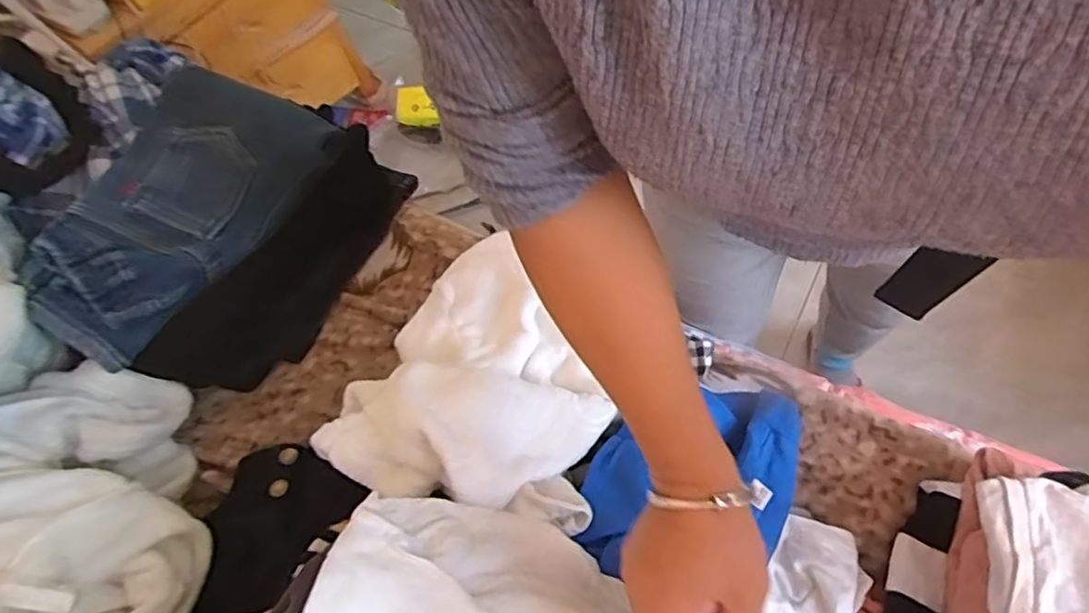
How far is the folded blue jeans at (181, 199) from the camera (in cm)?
66.2
